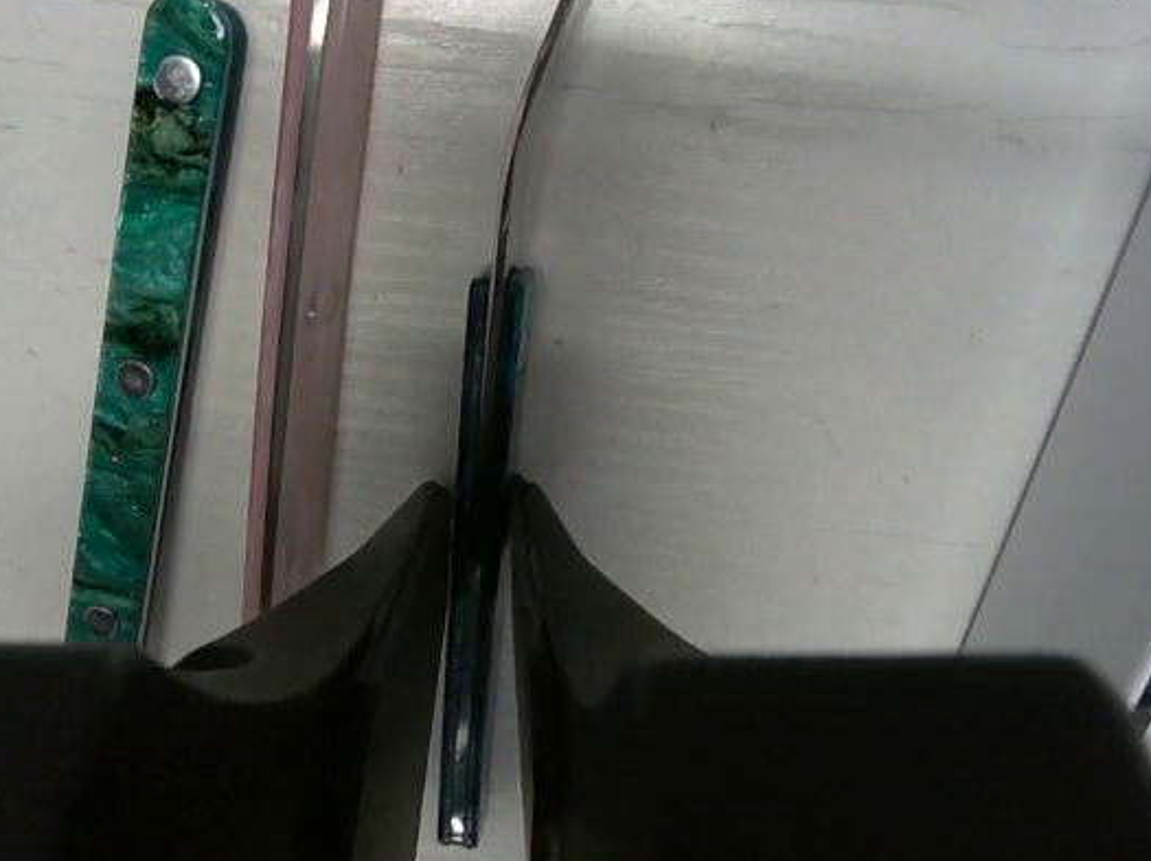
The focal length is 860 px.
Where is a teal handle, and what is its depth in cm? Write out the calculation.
Pixel: (191, 47)
Opposite edges: (105, 311), (194, 326)
Size in pixels = sqrt((194 - 105)**2 + (326 - 311)**2) = 90 px
Physical size ~ 1.3 cm
Distance from the camera = focal length * physical size / size in pixels = 860 * 1.3 / 90 = 12.4 cm
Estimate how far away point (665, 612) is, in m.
0.157
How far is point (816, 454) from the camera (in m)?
0.144
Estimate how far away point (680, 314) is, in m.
0.136
